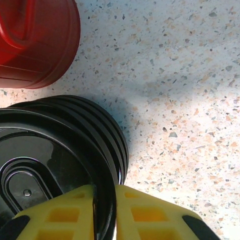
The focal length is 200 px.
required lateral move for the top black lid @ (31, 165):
Left
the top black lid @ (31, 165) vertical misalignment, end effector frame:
7 mm up
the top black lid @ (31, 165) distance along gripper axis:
13 mm
